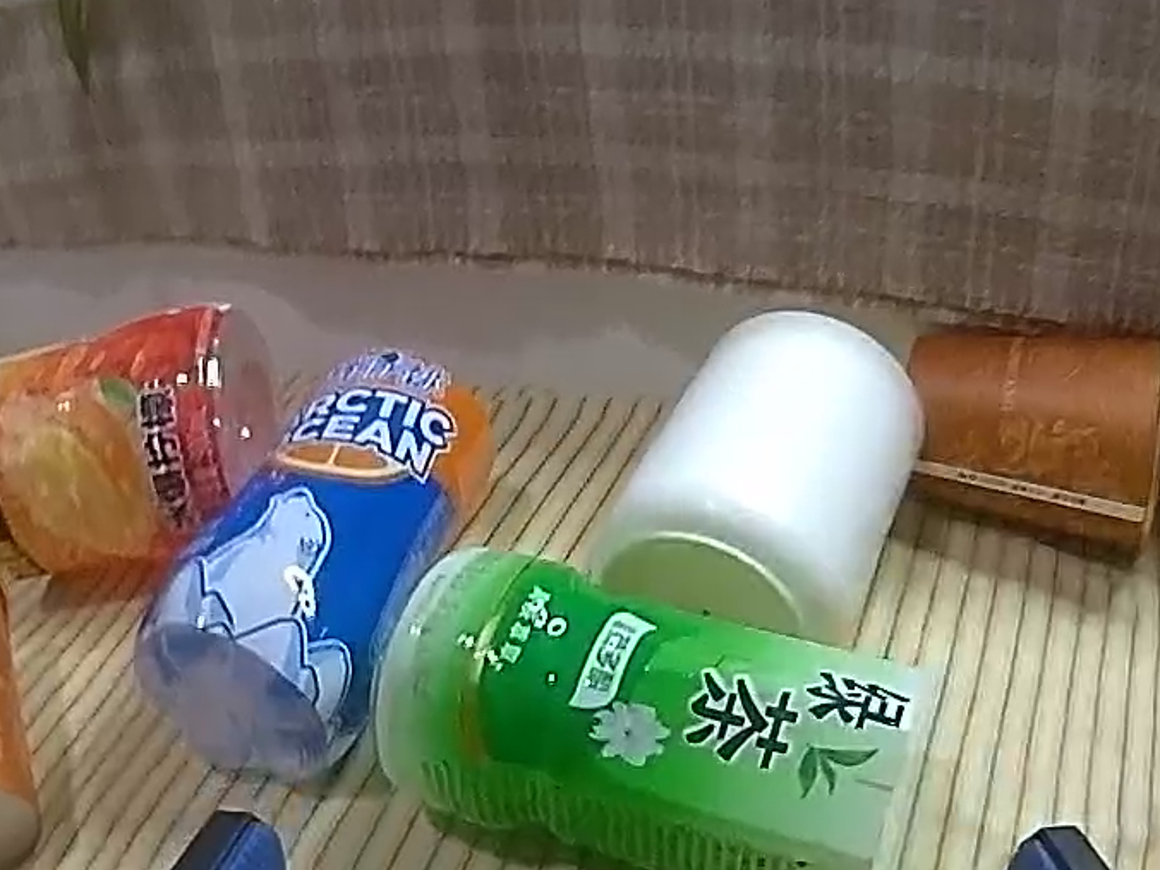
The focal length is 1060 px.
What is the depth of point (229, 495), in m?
0.304
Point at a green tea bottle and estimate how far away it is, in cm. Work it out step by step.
Location: (546, 709)
Edge pixels: (384, 663), (889, 813)
Span in pixels = sqrt((889 - 384)^2 + (813 - 663)^2) = 527 px
Actual span: about 11.3 cm
Depth = focal length * actual span / span in pixels = 1060 * 11.3 / 527 = 22.7 cm
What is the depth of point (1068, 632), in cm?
30.1
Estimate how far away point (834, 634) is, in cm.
25.8
